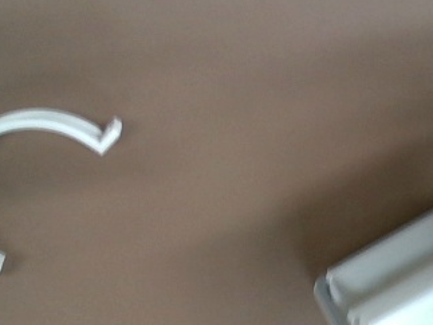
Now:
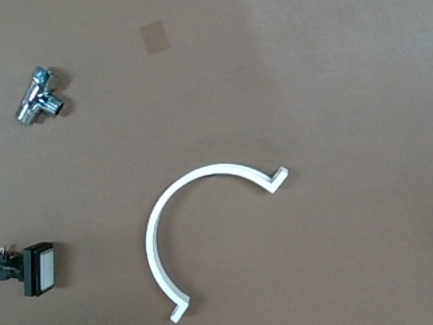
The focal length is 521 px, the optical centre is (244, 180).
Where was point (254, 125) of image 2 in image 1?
[80, 65]
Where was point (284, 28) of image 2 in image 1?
out of view
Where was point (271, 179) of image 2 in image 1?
[101, 134]
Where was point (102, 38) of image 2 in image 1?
out of view
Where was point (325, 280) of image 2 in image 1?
[161, 240]
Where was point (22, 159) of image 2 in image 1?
out of view
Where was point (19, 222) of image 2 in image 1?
out of view
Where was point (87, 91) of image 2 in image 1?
out of view
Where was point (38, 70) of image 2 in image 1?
out of view
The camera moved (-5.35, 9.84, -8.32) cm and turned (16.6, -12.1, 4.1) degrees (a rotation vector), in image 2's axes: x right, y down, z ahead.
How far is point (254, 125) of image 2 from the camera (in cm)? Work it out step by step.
Same point in image 1: (80, 65)
Lens distortion: small
Corrected for the turn = (80, 65) rotated by (-16.6, 12.1, -4.1) degrees = (195, 227)
Parallax in y = 227 − 125 = 102 px
Pixels from centre = 227 − 180 = 47 px
Depth = (focal length × move down − pixels from centre × move ahead) ÷ parallax = (521 × 9.84 − 47 × (-8.32)) ÷ 102 = (5126.64 − (-391.04)) ÷ 102 = 5517.68 ÷ 102 = 54.1 cm
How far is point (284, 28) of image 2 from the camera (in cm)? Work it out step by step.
Same point in image 1: out of view, so can't triangulate
Estimated depth ≈ 53.1 cm
